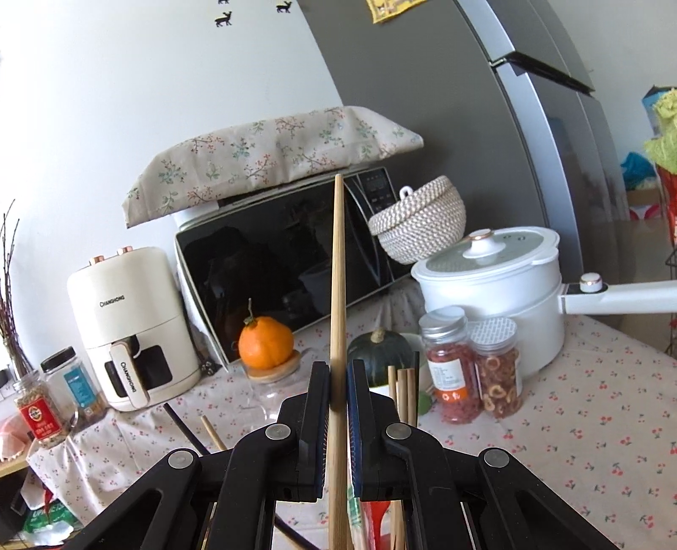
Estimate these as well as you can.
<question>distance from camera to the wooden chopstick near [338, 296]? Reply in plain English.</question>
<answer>Judging by eye, the wooden chopstick near [338, 296] is 12.5 centimeters from the camera.</answer>
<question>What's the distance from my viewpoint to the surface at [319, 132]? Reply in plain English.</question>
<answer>From the lens, the surface at [319, 132] is about 55.7 centimeters away.</answer>
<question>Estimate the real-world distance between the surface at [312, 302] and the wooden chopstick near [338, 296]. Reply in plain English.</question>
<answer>The wooden chopstick near [338, 296] lies at a distance from the surface at [312, 302] of about 47.2 centimeters.</answer>
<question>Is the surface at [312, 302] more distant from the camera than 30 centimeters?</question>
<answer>yes</answer>
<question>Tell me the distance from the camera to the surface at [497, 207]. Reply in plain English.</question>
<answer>Along the camera's viewing axis, the surface at [497, 207] is 64.0 centimeters out.</answer>
